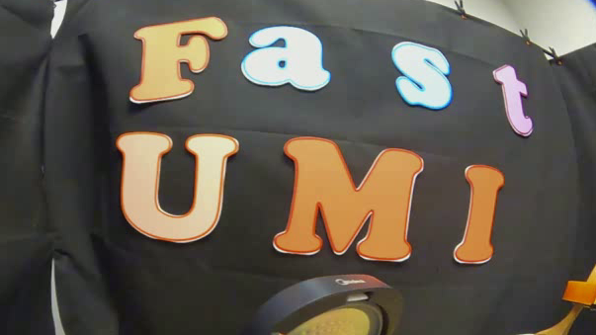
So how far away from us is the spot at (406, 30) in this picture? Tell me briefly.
Estimated at 89.1 cm.
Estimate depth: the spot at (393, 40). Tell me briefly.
Around 87.6 cm.
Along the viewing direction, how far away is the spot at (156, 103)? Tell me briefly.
Roughly 77.5 cm.
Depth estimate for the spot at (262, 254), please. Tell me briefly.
Close to 75.0 cm.
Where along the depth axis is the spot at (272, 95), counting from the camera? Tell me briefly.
Its depth is about 80.8 cm.
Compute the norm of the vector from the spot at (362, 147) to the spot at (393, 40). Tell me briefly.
Approximately 41.9 cm.
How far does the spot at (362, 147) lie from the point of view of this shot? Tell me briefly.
79.4 cm from the camera.
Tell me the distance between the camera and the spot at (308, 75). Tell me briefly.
83.1 cm.
